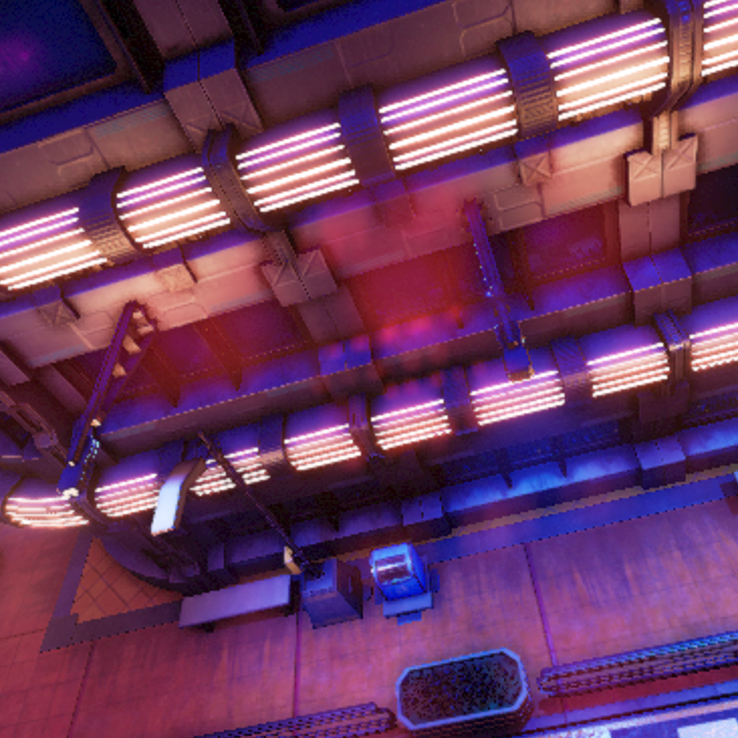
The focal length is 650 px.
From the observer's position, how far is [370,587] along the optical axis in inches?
537

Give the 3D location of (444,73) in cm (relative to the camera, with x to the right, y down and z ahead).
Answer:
(87, -330, 719)

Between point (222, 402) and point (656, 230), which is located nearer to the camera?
point (656, 230)

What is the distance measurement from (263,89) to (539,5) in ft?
10.4

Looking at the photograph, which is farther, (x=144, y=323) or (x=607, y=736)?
(x=607, y=736)

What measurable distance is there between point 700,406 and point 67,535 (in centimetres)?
1600

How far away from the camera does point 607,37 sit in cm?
651

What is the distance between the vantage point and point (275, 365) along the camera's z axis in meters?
11.0

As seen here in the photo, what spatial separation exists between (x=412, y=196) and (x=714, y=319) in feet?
16.7

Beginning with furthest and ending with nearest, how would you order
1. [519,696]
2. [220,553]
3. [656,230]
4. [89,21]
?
[220,553], [519,696], [656,230], [89,21]

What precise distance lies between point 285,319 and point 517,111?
5.24m

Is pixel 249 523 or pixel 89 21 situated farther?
pixel 249 523

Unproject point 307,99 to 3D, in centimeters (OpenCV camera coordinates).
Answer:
(-68, -310, 753)

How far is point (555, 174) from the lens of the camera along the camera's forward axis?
8.24 metres

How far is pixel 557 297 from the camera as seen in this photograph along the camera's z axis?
32.6 feet

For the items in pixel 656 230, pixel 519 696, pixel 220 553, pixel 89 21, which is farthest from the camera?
pixel 220 553

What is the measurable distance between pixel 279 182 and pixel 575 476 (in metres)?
8.90

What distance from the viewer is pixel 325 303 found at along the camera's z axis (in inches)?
398

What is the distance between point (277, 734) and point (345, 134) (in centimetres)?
1010

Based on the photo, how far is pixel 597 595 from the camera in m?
11.9

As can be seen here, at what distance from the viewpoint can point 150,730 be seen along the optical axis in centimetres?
1315

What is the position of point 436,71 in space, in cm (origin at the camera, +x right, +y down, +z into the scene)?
(79, -337, 730)

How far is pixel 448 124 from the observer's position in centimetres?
690
